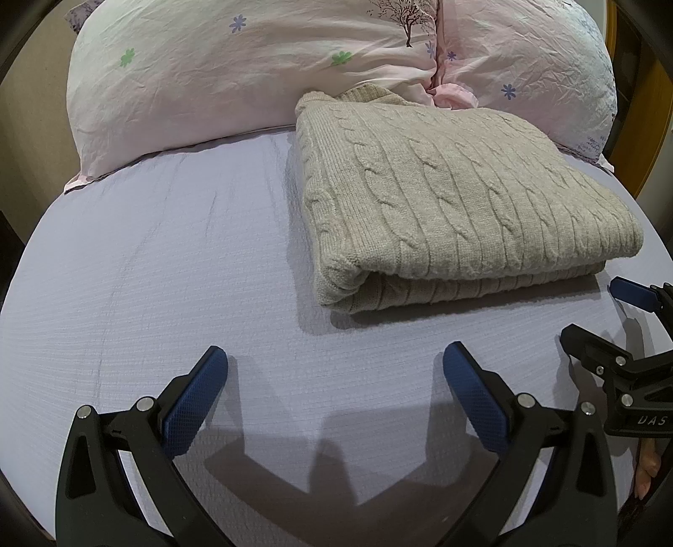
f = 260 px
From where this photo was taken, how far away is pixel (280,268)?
16.4 cm
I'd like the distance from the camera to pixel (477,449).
9.9 cm
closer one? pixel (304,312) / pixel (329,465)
Pixel (329,465)
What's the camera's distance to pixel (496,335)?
13.6 cm
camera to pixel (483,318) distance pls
14.2 cm
